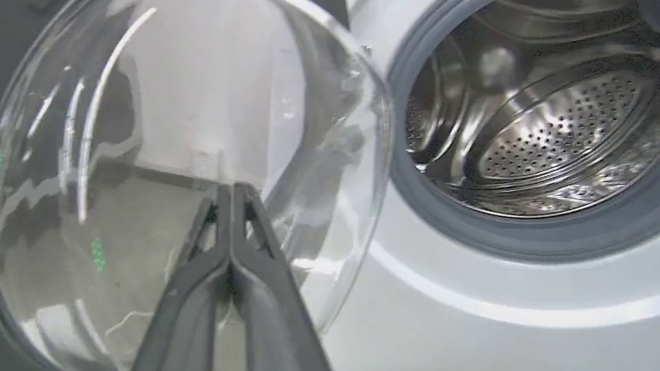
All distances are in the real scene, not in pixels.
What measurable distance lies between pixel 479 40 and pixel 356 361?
0.562 metres

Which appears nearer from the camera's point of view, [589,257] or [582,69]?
[589,257]

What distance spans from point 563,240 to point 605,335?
125 millimetres

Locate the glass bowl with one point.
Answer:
(178,166)

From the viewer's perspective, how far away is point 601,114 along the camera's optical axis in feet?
2.390

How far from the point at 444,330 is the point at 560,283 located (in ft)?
0.489

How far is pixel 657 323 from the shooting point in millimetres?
525

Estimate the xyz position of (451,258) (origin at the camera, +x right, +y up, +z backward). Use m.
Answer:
(0.148, -0.093, -0.564)

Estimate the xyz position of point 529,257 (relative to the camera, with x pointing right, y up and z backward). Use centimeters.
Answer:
(23.1, -8.6, -54.4)

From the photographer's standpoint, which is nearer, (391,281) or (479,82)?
(391,281)

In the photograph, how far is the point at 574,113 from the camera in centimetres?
75.1

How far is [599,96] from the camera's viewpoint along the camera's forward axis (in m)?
0.728

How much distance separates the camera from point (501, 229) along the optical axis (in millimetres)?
550

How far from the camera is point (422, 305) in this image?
1.906ft

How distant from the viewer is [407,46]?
1.536ft

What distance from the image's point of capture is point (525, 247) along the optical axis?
21.28 inches

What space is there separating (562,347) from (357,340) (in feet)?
0.824
